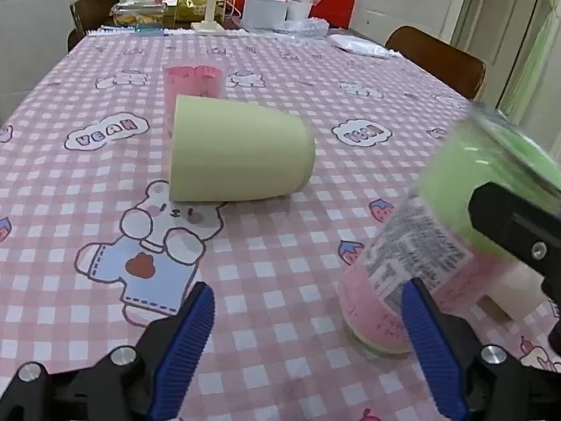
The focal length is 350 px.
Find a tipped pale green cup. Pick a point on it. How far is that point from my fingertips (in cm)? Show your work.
Where the fingertips would meet: at (304, 288), depth ≈ 13.1 cm
Tipped pale green cup: at (239, 156), depth ≈ 23.1 cm
Ahead = object depth − fingertip depth = 23.1 − 13.1 = 10.0 cm
Right of the fingertips ≈ -4.4 cm
Down from the fingertips ≈ -6.3 cm
Straight-line distance = √(ahead² + right² + down²) = √(10.0² + (-4.4)² + (-6.3)²) = 12.6 cm
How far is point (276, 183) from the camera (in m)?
0.26
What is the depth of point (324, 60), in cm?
67.9
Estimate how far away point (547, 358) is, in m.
0.20
